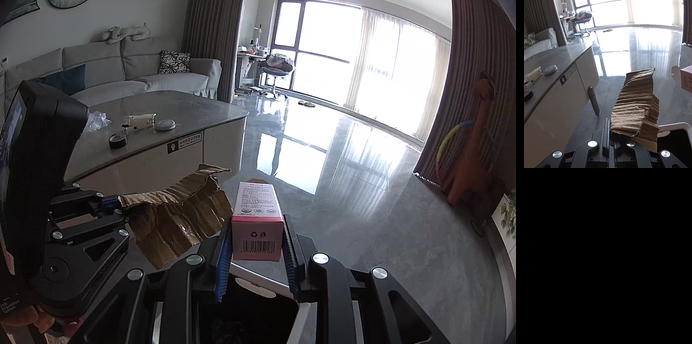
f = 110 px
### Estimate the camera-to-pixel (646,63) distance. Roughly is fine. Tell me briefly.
117 centimeters or so.

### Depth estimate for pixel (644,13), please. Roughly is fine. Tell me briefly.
About 291 centimeters.

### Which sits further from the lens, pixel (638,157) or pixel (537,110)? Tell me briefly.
Pixel (537,110) is further.

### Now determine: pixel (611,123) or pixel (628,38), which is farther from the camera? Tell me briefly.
The more distant is pixel (628,38).

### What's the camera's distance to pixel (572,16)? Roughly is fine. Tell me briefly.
Depth: 289 centimeters.

